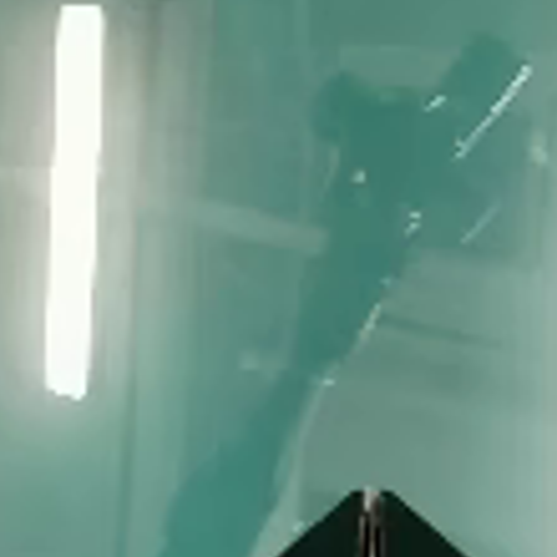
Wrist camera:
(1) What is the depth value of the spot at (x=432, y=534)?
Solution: 148 mm
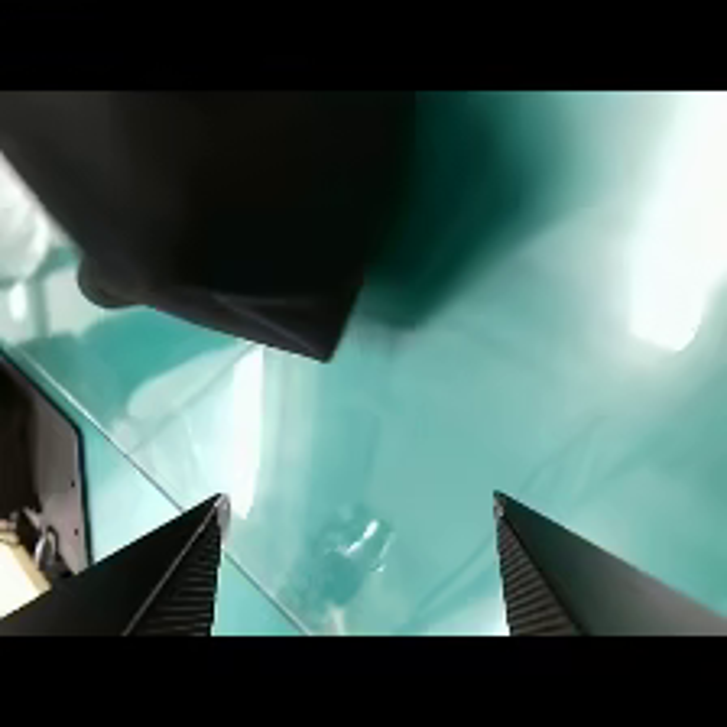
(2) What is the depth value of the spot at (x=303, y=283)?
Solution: 214 mm
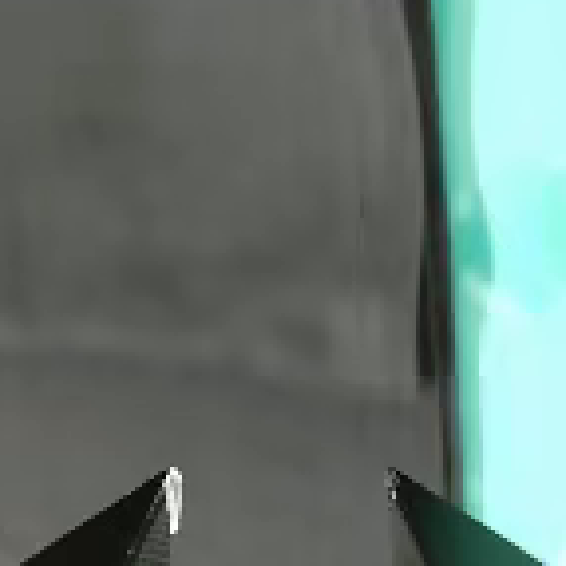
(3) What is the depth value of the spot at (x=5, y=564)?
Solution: 320 mm
